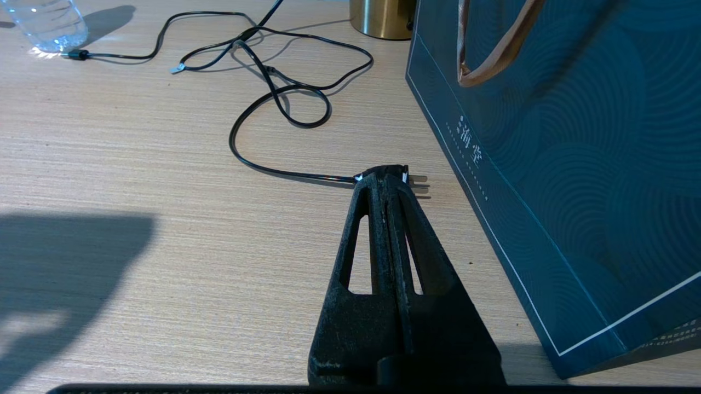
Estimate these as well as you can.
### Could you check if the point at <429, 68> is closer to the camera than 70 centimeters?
Yes.

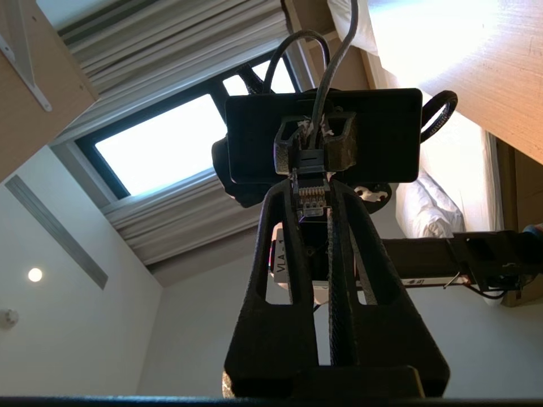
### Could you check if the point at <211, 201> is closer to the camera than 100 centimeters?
No.

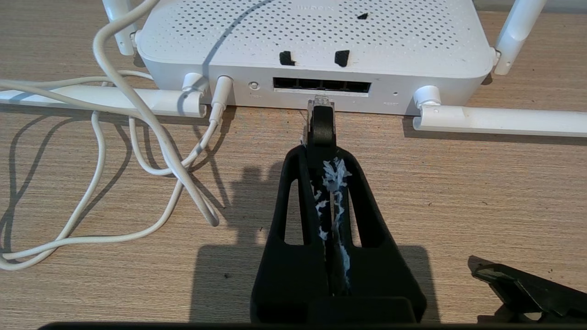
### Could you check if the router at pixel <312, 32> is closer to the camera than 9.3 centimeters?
No.

